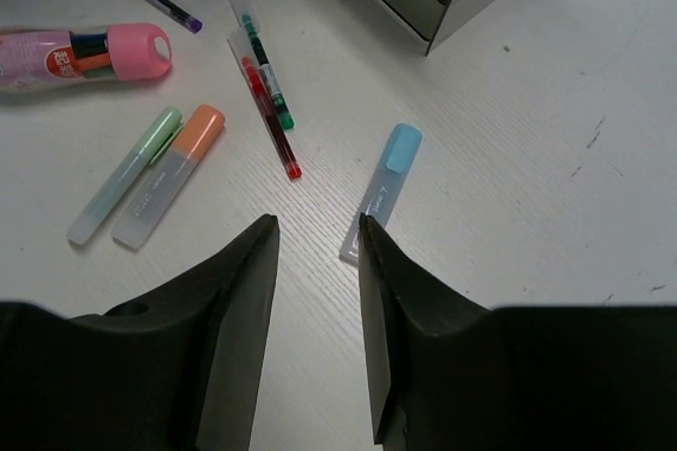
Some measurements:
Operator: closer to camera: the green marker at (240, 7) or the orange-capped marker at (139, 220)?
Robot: The orange-capped marker
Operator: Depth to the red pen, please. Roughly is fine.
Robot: 39 cm
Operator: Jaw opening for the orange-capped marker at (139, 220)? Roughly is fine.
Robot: 2 cm
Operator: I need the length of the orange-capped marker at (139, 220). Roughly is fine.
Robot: 12 cm
